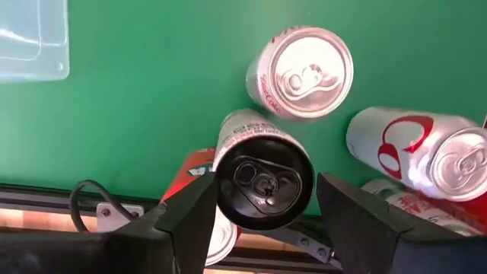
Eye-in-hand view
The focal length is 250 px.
Can the hand, opened 3 centimetres, get around the soda can at pixel [300, 72]?
no

From the camera, how far is the silver-and-red can at pixel [264, 175]? A rough figure will do. Spell it out.
thirteen centimetres

Tell me how far it is between the silver-and-red can at pixel [264, 175] and the red can at pixel [196, 166]. A rough figure will do. Spell it out.
eleven centimetres

Looking at this photo, what's the depth of the red can at pixel [196, 166]? A rough figure will do. Spell it out.
twenty-three centimetres

which is nearer, the soda can at pixel [300, 72] or the silver can at pixel [389, 191]
the soda can

